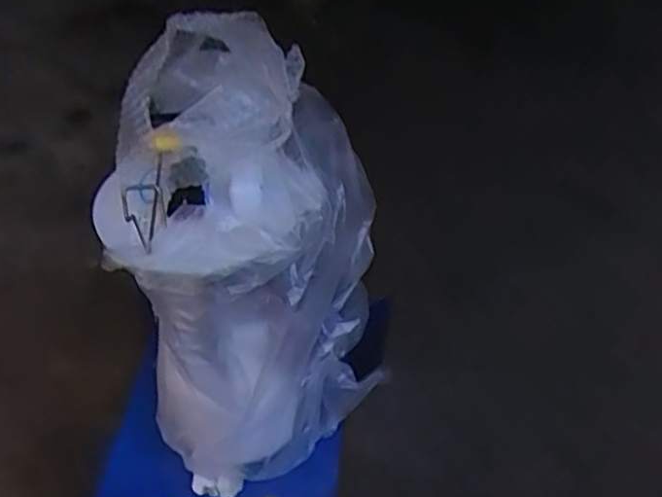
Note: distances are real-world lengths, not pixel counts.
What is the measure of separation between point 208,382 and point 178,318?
8.9cm

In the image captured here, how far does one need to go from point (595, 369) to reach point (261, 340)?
0.654m

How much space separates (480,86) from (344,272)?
1250 mm

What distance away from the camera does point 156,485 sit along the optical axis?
0.678 m

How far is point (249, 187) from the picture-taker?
519 millimetres

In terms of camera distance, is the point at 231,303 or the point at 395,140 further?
the point at 395,140

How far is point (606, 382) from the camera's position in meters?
1.039

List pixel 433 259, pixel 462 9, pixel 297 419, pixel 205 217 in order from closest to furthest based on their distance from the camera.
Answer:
pixel 205 217 → pixel 297 419 → pixel 462 9 → pixel 433 259

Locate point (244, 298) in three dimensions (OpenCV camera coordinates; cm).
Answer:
(-5.9, 3.4, 50.2)

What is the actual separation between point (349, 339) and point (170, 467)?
0.706 ft

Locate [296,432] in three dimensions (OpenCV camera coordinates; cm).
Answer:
(-3.0, 16.2, 65.0)

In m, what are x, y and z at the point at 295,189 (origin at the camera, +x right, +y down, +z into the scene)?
(-0.026, -0.042, 0.522)

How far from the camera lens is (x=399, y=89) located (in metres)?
1.520

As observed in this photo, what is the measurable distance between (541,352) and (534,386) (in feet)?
0.229

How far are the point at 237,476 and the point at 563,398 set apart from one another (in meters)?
0.536

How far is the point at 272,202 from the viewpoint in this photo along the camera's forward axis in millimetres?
525

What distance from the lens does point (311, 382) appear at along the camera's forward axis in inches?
24.39

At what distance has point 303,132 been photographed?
57.1 centimetres

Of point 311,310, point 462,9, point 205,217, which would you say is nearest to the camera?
point 205,217

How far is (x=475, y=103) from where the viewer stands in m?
1.765

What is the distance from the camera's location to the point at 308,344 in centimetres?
59.0

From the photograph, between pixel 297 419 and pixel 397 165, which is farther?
pixel 397 165

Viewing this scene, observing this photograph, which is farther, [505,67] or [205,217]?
[505,67]
